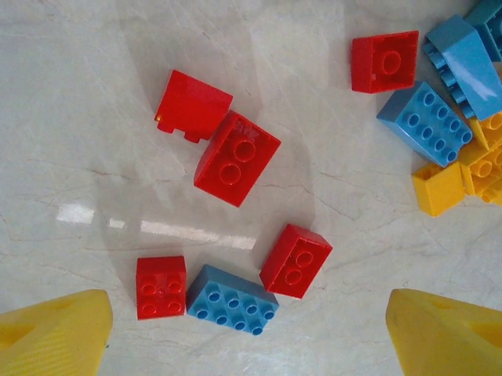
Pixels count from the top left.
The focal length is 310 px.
(1) To put the red square on the opposite side of the red brick at pixel [296, 260] in the camera's view, should it be moved right or left?
Solution: right
(2) From the camera's view, which of left or right makes the statement 'the red square lies to the ___ of the red brick at pixel [296, 260]' untrue?
Solution: right
